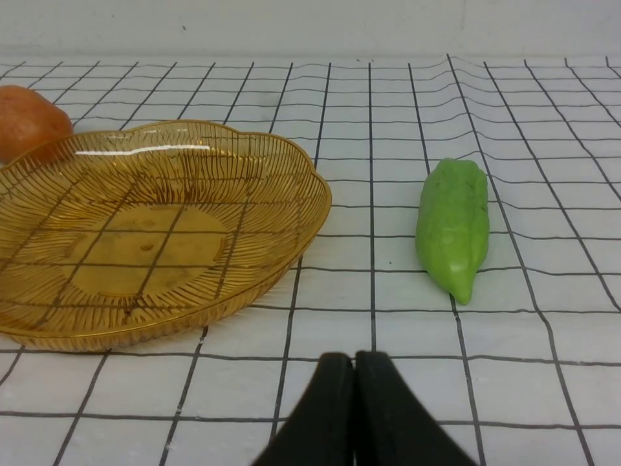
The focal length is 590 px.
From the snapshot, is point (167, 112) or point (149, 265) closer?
point (149, 265)

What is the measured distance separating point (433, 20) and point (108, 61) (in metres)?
0.398

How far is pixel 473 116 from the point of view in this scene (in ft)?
1.867

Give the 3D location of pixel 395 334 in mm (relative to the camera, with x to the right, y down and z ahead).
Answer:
(47, 57, 322)

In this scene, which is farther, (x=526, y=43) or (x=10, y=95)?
(x=526, y=43)

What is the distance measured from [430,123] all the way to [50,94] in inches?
16.18

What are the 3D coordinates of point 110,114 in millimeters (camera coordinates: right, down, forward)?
(-201, -119, 604)

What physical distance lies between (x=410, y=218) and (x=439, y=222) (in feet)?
0.237

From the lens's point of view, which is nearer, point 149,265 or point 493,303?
point 493,303

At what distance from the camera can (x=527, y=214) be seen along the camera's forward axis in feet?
1.386

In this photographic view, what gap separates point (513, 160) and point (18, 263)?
1.263 ft

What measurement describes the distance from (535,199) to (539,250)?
0.070 meters

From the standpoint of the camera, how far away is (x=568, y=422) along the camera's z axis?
268mm

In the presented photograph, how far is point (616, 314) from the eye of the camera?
0.327 meters

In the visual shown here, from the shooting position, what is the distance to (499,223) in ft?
1.354

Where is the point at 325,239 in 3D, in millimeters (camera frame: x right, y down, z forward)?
(11, 4, 408)

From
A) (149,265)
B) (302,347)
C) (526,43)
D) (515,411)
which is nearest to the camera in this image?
(515,411)

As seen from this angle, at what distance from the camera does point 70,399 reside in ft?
0.978

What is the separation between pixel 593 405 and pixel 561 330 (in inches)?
2.07

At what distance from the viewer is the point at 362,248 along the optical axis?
0.395 metres

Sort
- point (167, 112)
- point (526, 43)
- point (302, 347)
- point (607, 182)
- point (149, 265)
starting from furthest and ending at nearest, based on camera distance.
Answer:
point (526, 43) > point (167, 112) > point (607, 182) > point (149, 265) > point (302, 347)

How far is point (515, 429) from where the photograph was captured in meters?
0.267

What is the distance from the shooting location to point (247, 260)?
38.6cm
